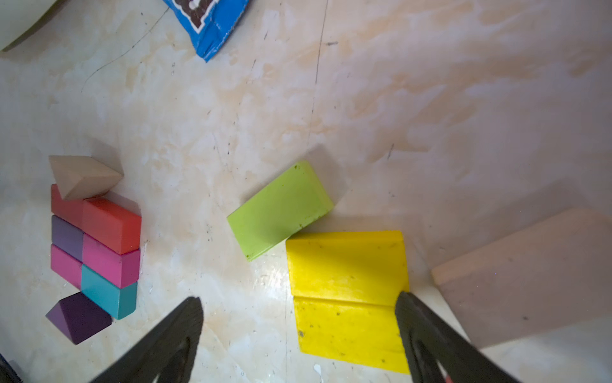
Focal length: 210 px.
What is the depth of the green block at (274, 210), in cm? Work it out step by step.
Actual size ≈ 6.1 cm
Opposite edges: (235, 236), (320, 182)
Apparent size = sqrt((320 - 235)^2 + (236 - 182)^2) = 101 px
Depth = focal length * actual size / apparent size = 210 * 6.1 / 101 = 12.7 cm
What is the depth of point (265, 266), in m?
0.14
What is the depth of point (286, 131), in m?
0.13
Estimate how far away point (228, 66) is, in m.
0.14
